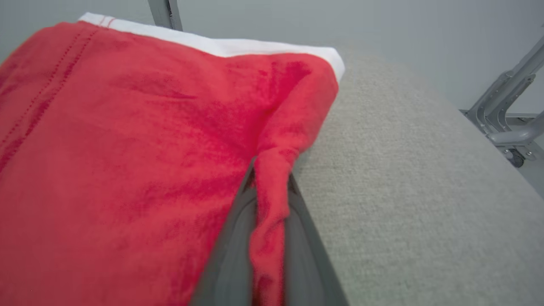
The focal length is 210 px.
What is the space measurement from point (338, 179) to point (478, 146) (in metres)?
0.145

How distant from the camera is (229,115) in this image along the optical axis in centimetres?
10.8

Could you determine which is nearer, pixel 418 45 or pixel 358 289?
pixel 358 289

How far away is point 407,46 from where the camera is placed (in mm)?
547

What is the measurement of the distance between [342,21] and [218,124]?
0.535m

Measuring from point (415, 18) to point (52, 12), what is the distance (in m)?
0.863

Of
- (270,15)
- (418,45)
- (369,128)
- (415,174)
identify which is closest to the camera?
(415,174)

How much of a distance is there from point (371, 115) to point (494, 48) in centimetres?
70.1

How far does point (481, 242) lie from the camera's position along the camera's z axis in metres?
0.113

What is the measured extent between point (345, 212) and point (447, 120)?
0.521ft

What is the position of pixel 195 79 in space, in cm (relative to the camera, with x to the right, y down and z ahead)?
(-4.1, -3.9, 11.4)

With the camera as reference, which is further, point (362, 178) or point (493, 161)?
point (493, 161)

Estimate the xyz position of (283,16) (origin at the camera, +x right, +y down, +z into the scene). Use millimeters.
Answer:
(33, -320, 489)

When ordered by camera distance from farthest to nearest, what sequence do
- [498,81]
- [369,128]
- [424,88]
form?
[498,81]
[424,88]
[369,128]

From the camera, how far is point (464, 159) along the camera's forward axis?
0.518ft

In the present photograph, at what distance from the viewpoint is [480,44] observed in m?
0.537

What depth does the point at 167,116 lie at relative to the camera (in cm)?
11.2

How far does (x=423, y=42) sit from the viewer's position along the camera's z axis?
538 millimetres

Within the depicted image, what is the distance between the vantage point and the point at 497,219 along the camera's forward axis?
12.5cm

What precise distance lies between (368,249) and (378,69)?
0.218 metres

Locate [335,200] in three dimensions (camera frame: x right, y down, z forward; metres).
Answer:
(0.039, 0.030, 0.124)

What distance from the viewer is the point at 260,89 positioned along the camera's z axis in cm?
11.0
